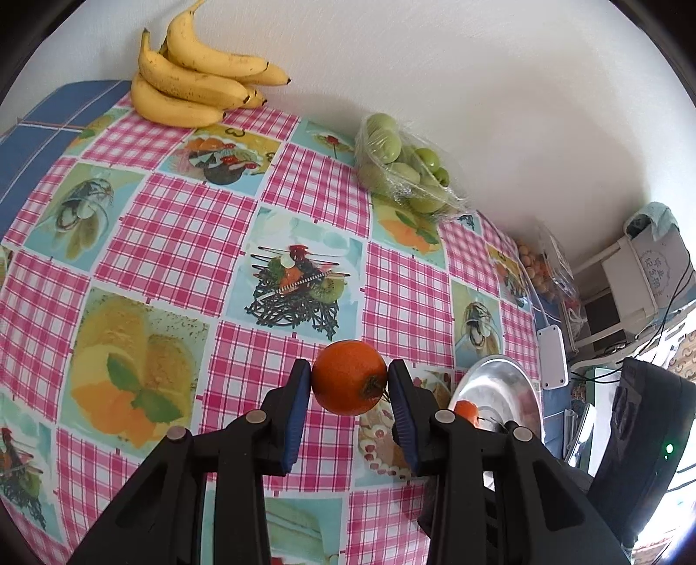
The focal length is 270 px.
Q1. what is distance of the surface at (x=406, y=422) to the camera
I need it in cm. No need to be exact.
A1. 8 cm

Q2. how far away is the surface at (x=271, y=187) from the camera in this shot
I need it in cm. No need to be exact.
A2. 26 cm

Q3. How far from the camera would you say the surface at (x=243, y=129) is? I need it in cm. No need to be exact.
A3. 28 cm

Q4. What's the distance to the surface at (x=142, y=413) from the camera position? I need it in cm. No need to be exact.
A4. 13 cm

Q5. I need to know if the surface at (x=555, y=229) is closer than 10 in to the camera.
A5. No

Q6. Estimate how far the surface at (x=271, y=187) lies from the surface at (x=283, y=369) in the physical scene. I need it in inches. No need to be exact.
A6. 7 in

